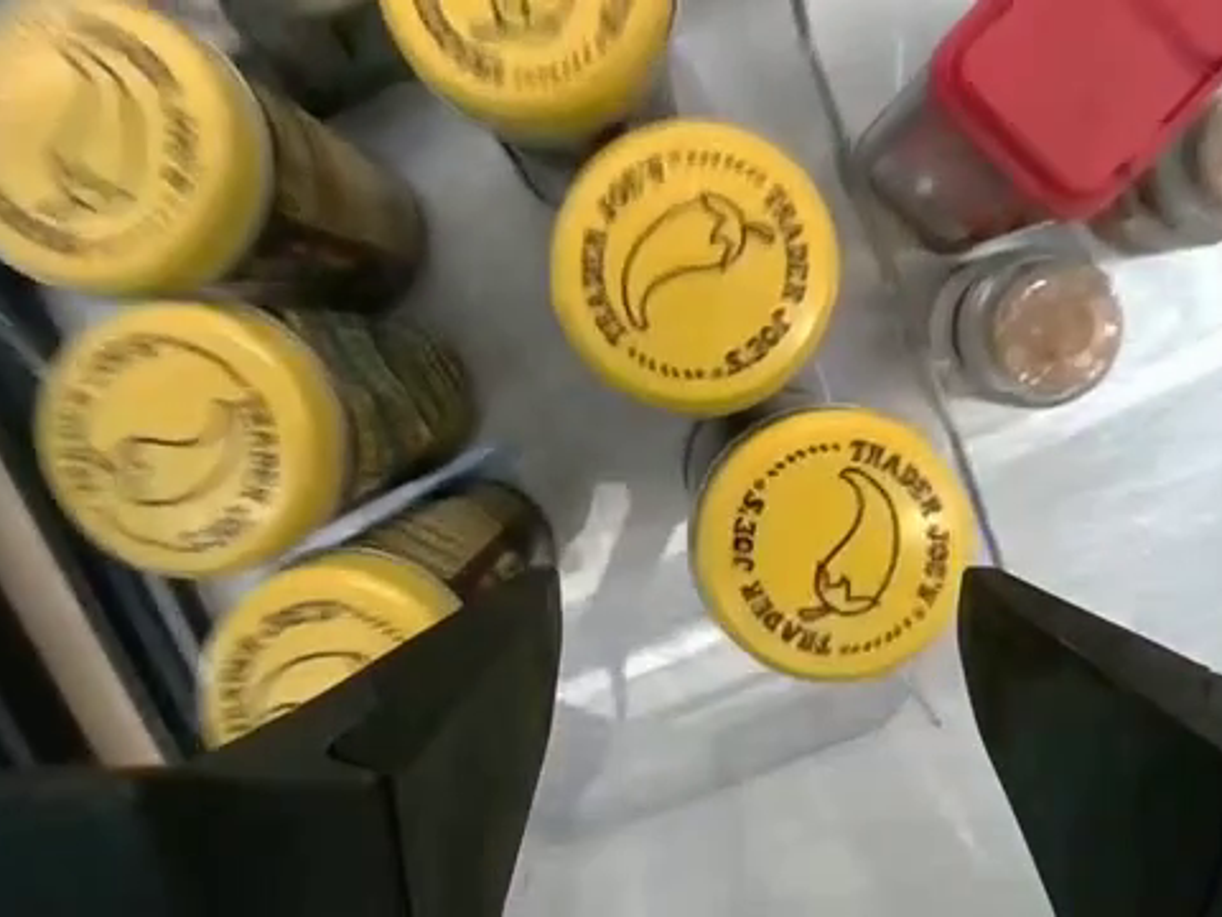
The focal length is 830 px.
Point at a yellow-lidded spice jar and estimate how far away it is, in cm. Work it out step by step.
Pixel: (232, 416)
Opposite edges: (255, 309), (255, 561)
Size in the image = 561 - 309 = 252 px
True size ≈ 4.4 cm
Depth = focal length × true size / size in the image = 830 × 4.4 / 252 = 14.5 cm
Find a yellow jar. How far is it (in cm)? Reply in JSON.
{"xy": [372, 589], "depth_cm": 14.8}
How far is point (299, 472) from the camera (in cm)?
14.2
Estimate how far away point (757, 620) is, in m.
0.145
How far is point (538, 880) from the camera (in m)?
0.277
